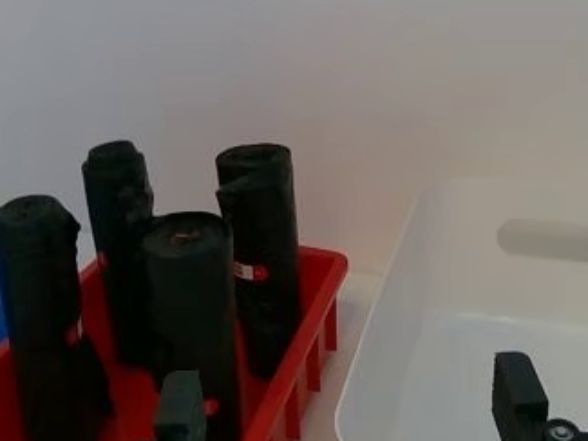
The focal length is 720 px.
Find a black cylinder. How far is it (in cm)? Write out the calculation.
Location: (187, 243)
Edge pixels: (157, 353), (236, 347)
Apparent span = √((236 - 157)² + (353 - 347)²) = 79 px
Physical span ≈ 3.9 cm
Depth = focal length × physical span / apparent span = 720 × 3.9 / 79 = 35.5 cm
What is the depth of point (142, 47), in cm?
60.2
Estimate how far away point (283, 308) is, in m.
0.463
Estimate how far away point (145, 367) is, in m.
0.498
